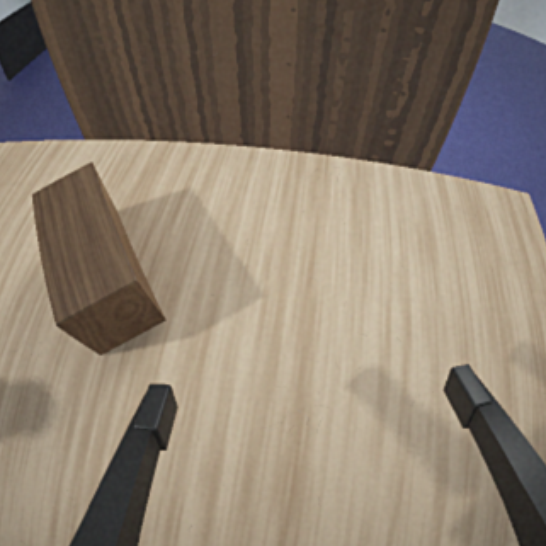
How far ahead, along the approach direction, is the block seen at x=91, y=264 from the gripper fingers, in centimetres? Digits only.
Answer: 5.8
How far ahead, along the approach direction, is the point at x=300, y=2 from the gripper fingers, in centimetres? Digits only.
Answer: 35.7
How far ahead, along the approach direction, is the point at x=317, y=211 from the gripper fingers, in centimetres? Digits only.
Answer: 14.4
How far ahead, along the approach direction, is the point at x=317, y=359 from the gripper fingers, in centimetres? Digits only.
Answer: 6.3
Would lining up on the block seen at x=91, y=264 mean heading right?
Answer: No
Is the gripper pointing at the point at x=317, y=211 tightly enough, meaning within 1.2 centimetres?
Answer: No
